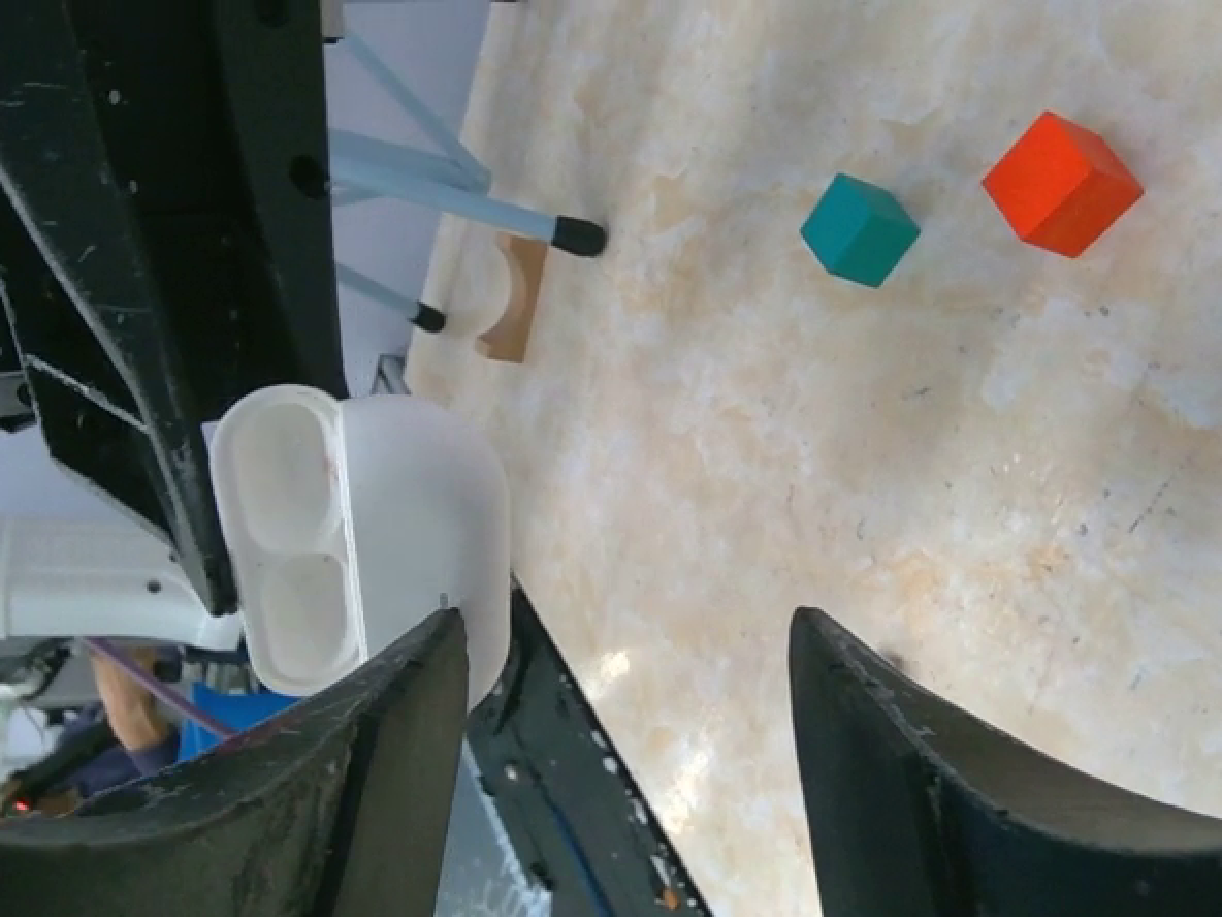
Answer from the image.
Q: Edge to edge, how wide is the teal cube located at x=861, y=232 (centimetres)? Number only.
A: 3.4
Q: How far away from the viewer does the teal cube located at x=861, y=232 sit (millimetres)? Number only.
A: 292
